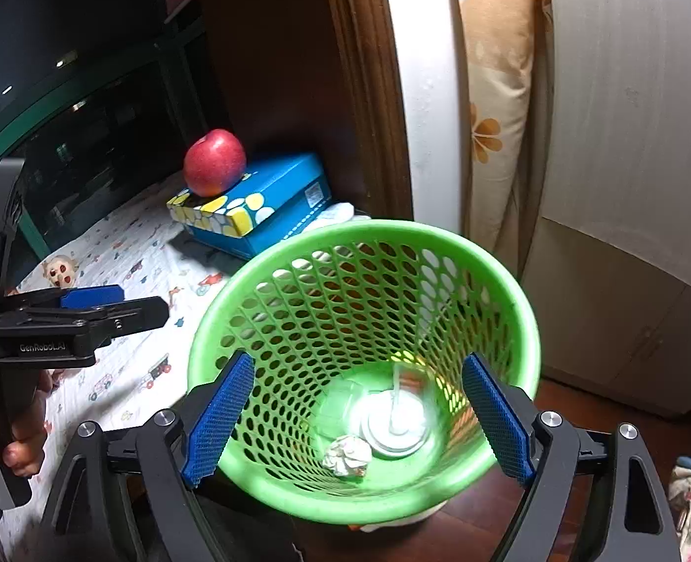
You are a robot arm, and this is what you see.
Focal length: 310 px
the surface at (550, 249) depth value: 48 cm
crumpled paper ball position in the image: (348, 455)
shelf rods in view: No
